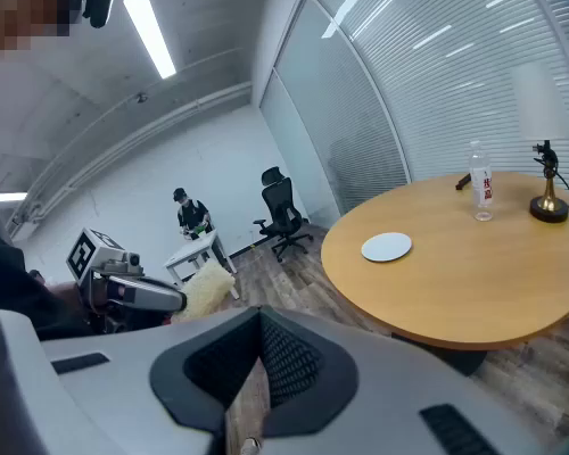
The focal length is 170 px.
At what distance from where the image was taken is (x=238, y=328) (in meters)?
0.081

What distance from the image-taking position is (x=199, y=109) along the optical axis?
2544 mm

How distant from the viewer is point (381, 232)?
623mm

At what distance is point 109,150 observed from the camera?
2.093m

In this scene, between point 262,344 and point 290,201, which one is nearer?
point 262,344

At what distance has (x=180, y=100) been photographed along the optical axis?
2409 mm

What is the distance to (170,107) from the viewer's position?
2389 mm

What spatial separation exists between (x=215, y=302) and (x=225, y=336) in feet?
0.506

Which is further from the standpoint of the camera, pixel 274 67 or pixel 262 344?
pixel 274 67

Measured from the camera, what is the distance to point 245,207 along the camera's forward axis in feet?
10.641

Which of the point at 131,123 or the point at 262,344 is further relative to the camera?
the point at 131,123

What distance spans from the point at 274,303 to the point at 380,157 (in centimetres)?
167.1

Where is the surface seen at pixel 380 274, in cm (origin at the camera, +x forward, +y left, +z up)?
(43.1, -26.0, -12.6)

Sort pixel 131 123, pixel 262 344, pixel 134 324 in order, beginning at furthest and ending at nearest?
pixel 131 123 → pixel 134 324 → pixel 262 344

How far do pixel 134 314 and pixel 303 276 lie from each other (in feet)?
6.096

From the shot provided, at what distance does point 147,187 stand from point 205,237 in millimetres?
1947

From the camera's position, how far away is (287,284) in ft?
6.177

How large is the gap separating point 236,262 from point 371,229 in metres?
2.819

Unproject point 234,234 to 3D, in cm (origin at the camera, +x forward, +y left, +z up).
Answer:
(325.5, 96.7, -14.8)

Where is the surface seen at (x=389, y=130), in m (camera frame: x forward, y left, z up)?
(1.093, -0.801, 0.712)

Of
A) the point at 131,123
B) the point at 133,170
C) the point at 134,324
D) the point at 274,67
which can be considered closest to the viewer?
the point at 134,324

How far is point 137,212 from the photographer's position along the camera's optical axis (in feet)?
8.826

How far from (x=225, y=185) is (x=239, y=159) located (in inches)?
22.83
